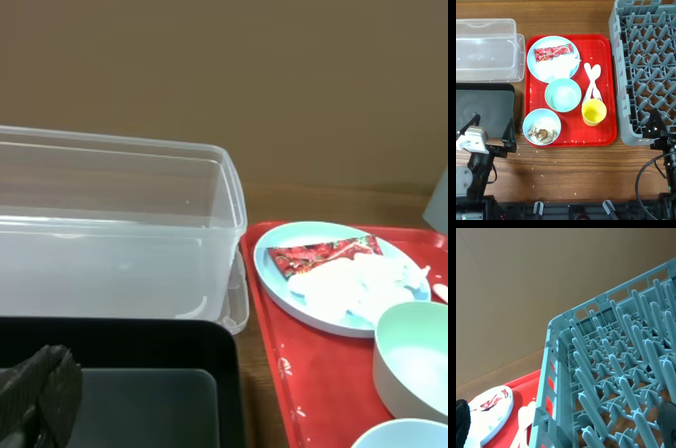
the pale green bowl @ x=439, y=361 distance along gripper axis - 18cm
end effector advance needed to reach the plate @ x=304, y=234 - 35cm
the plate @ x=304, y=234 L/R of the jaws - right
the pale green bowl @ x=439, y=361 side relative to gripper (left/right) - right
